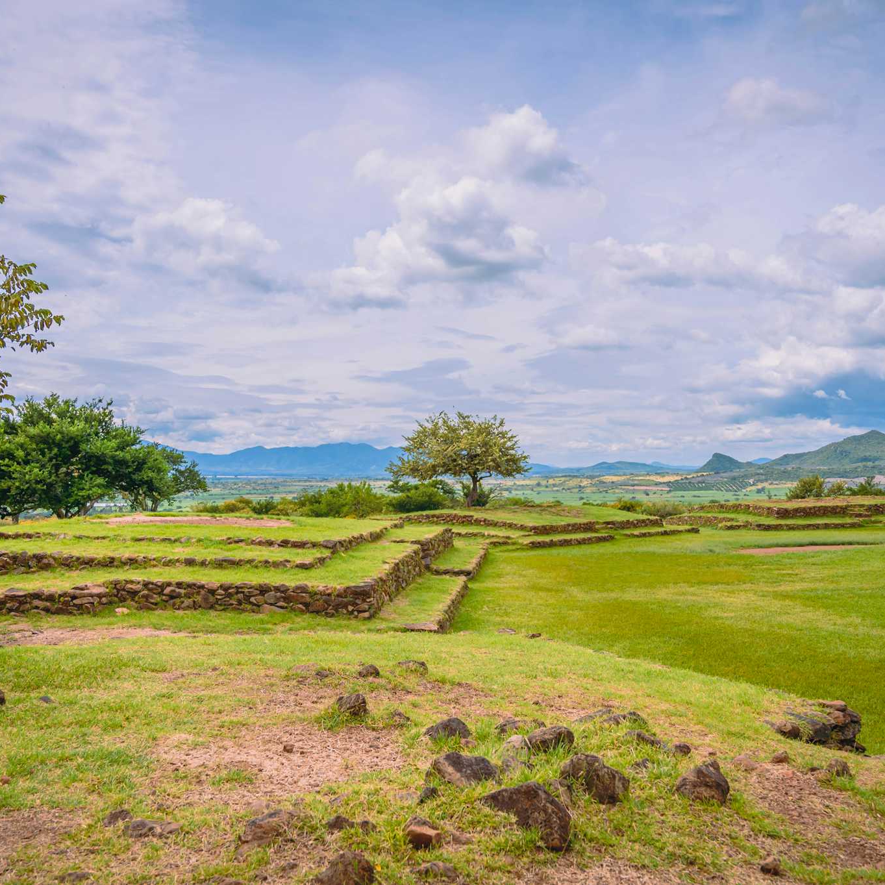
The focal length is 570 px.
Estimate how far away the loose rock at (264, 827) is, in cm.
399.0
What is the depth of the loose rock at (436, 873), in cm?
362.7
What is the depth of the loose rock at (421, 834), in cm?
389.3
